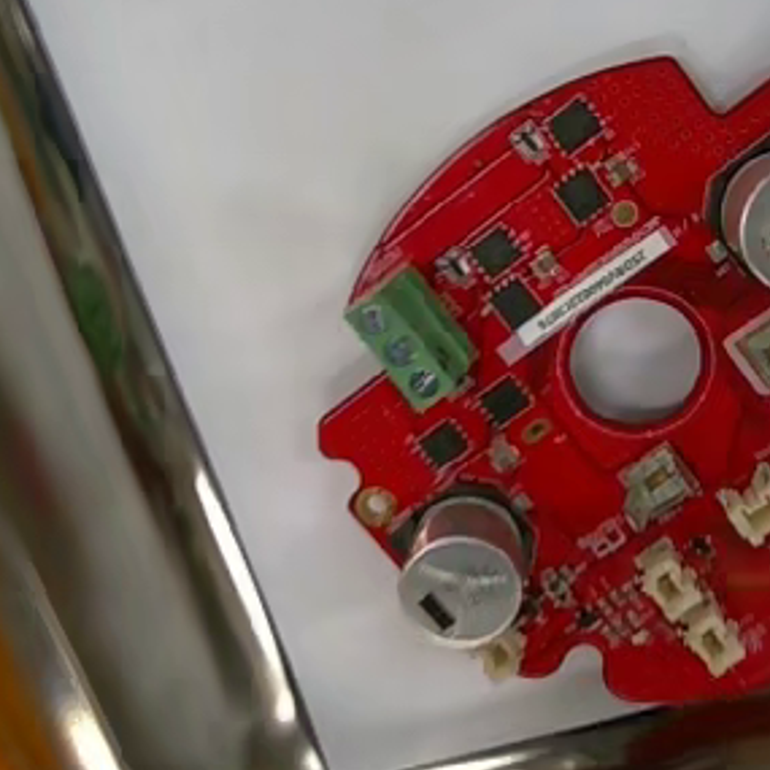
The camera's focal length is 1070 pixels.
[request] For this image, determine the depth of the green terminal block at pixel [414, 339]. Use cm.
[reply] 13.5 cm
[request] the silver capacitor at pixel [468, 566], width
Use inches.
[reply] 0.6 in
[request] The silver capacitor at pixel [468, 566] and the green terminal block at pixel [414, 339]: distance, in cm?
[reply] 3.0 cm
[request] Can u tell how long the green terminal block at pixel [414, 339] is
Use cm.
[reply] 1.7 cm
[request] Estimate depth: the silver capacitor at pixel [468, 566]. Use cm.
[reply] 13.6 cm
